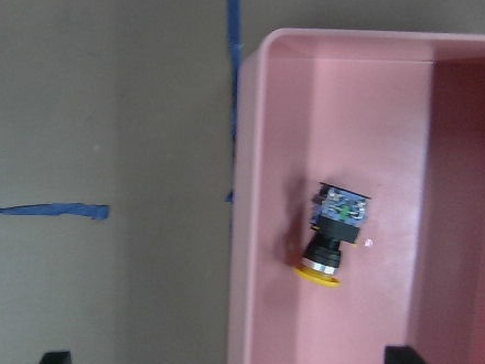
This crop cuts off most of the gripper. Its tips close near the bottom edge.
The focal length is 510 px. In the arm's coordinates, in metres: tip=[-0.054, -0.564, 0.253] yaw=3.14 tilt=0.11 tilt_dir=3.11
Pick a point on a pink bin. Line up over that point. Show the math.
Pink bin: pixel (418, 121)
Where the gripper would land: (170, 215)
Error right in the image ~ 0.203 m
Error up in the image ~ 0.069 m
Image right, in the arm's axes = (cos(yaw), sin(yaw)) = (cos(3.14), sin(3.14)) = (-1.000, 0.002)
Image up, in the arm's axes = (-sin(yaw), cos(yaw)) = (-0.002, -1.000)
Move = error right * image right + error up * image up = 0.203 * (-1.000, 0.002) + 0.069 * (-0.002, -1.000) = (-0.203, -0.069) m
Goal = tip + move = (-0.054, -0.564) + (-0.203, -0.069) = (-0.257, -0.633) m
Length of the move = sqrt((-0.203)**2 + (-0.069)**2) = 0.214 m
Lined up before the move (within 0.02 m)? 0.214 >= 0.02, so no
